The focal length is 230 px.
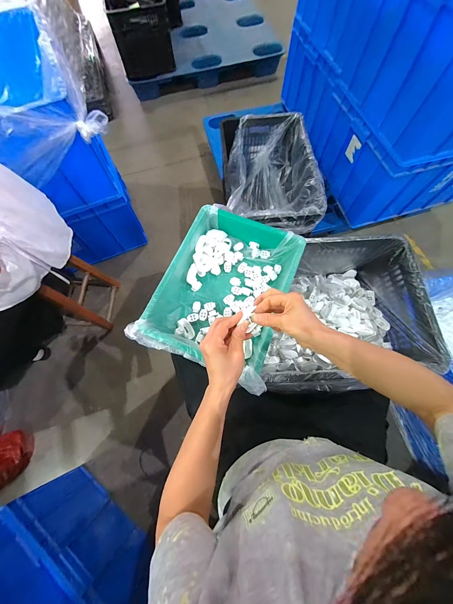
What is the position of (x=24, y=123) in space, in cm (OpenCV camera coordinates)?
(-53.9, -47.6, 61.7)

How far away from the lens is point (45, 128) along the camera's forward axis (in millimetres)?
651

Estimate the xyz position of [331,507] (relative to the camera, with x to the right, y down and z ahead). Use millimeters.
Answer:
(119, 234, 263)

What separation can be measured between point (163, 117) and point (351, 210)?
57.52 inches

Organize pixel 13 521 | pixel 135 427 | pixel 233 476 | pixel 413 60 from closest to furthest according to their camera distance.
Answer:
pixel 233 476 → pixel 13 521 → pixel 413 60 → pixel 135 427

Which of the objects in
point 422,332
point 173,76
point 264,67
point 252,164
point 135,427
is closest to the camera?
point 422,332

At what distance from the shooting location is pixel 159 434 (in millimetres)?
1015

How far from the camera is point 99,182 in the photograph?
2.913ft

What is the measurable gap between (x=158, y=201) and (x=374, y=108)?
109.1 cm

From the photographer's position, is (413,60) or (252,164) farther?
(252,164)

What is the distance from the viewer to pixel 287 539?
0.699 feet

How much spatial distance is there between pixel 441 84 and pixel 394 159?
21.4 cm

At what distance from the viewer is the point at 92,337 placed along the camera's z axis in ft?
3.748

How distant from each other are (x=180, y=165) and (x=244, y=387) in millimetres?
1552

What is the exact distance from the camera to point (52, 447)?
3.224ft

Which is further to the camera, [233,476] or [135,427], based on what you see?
[135,427]

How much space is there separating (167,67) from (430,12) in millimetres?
1531

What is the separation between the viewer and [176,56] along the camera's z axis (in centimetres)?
154.7

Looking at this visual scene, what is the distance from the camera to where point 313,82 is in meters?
1.146

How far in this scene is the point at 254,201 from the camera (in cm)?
118.7

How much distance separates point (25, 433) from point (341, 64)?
6.781 ft

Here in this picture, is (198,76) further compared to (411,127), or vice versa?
(198,76)

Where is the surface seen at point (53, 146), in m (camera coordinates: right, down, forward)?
(-0.523, -0.471, 0.698)
